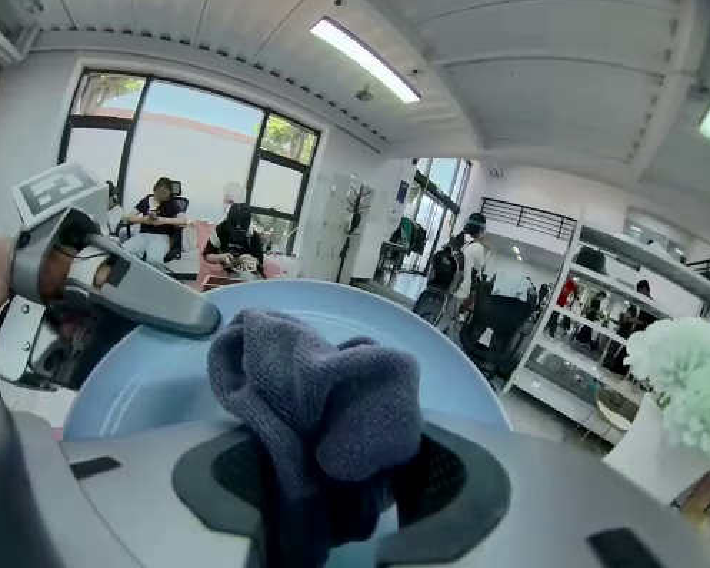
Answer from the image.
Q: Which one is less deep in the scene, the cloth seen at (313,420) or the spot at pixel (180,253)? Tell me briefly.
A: The cloth seen at (313,420) is closest.
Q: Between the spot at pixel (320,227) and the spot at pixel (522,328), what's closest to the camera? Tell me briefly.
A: The spot at pixel (522,328) is the nearer one.
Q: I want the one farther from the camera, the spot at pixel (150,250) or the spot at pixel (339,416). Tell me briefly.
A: Looks like the spot at pixel (150,250).
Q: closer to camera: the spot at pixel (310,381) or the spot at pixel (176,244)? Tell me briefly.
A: The spot at pixel (310,381), it seems.
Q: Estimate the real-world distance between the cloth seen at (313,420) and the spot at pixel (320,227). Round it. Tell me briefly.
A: It comes to 305 centimeters.
